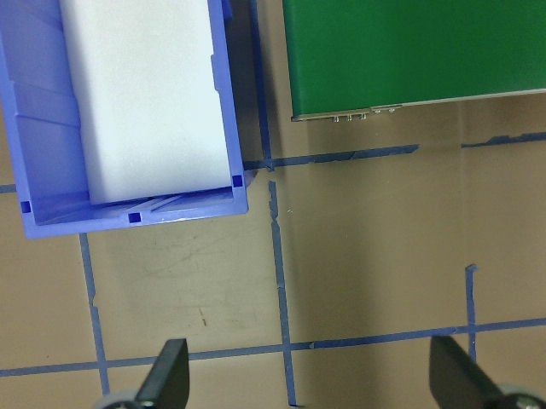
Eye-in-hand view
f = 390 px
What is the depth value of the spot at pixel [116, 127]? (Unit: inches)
approximately 17.5 in
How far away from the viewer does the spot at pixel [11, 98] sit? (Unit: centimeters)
approximately 34.2 cm
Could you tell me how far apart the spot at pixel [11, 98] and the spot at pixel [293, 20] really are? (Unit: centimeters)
approximately 26.6 cm
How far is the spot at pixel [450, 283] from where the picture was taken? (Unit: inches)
approximately 19.3 in
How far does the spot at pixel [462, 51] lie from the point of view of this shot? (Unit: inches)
approximately 15.1 in
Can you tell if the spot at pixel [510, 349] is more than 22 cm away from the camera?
yep
